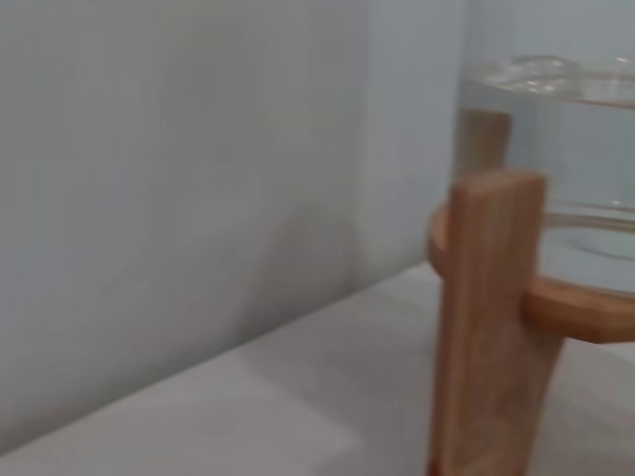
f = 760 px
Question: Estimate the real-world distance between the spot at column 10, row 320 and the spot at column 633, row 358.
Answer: 32.2 centimeters

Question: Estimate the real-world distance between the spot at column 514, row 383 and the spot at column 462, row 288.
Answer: 4.9 centimeters

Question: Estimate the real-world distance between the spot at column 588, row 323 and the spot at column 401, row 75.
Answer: 26.7 centimeters

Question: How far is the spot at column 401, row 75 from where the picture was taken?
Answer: 47.7 centimeters

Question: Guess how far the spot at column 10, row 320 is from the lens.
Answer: 33.3 centimeters

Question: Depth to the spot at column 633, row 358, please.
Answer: 42.3 centimeters

